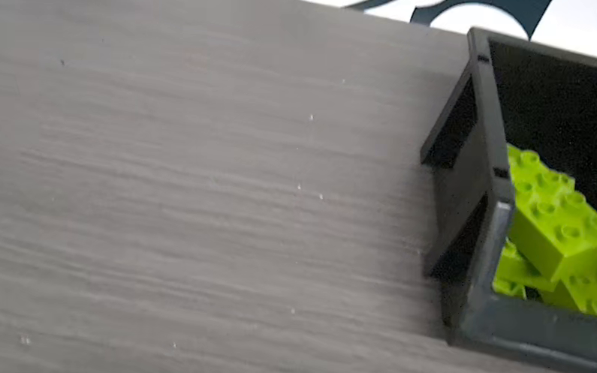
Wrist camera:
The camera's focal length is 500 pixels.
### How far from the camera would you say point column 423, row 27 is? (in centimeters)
50.0

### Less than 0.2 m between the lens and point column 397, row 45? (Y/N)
N.

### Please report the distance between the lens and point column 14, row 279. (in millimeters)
242

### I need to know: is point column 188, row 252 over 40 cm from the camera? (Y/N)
N.

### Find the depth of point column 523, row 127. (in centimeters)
37.0

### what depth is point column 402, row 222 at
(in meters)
0.329

